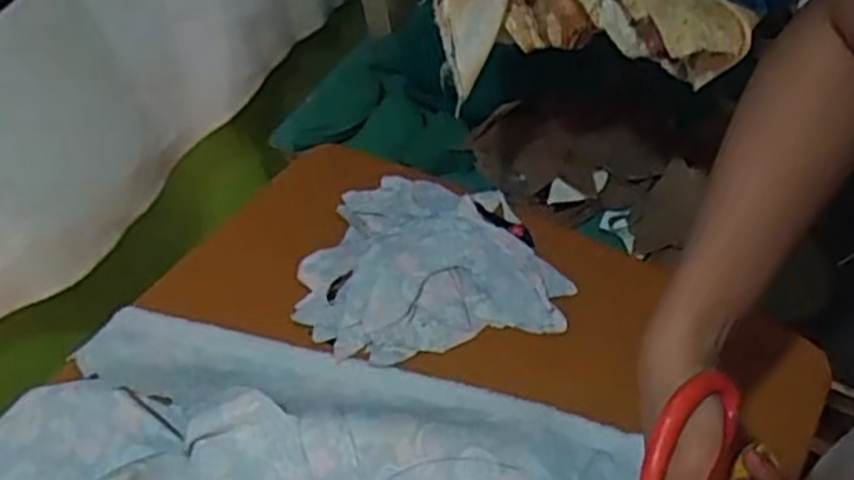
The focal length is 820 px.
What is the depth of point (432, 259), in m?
0.616
